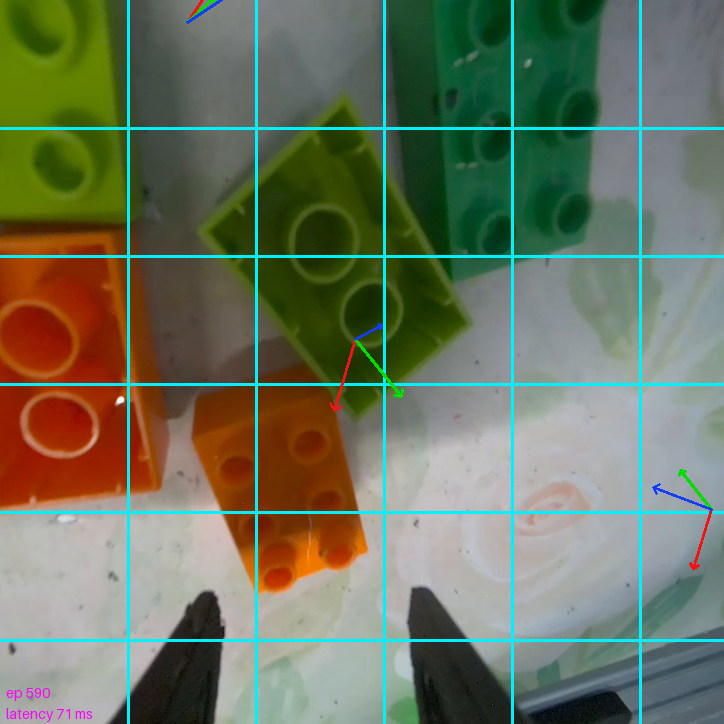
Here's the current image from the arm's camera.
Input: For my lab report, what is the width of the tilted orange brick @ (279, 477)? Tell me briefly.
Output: Around 1.2 inches across.
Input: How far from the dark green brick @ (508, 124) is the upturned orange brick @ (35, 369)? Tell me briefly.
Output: ~3.7 inches
